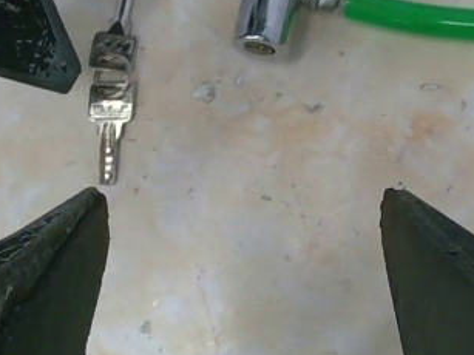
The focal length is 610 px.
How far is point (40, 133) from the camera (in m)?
0.246
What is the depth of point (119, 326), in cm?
22.3
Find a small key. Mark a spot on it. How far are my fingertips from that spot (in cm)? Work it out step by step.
Where the fingertips would meet: pixel (248, 201), depth ~ 14.9 cm
Small key: pixel (115, 48), depth ~ 24.6 cm
Ahead = object depth - fingertip depth = 24.6 - 14.9 = 9.7 cm
Right of the fingertips ~ -5.7 cm
Down from the fingertips ~ -4.9 cm
Total distance = sqrt(ahead**2 + right**2 + down**2) = sqrt(9.7**2 + (-5.7)**2 + (-4.9)**2) = 12.3 cm
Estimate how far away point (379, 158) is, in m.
0.218
